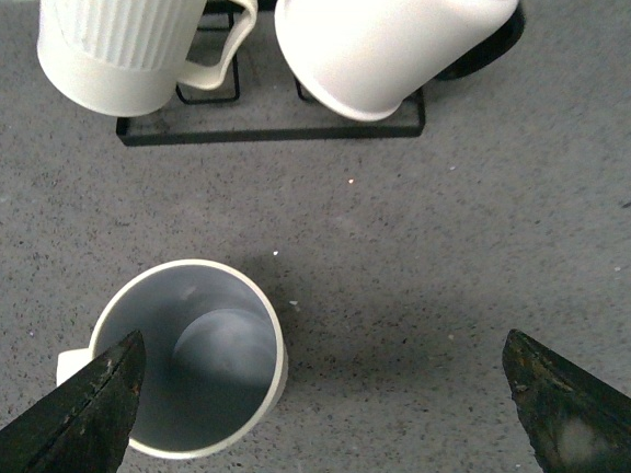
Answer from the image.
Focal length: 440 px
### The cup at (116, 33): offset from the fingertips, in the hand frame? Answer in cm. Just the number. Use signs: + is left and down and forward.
(8.8, -5.3, 15.5)

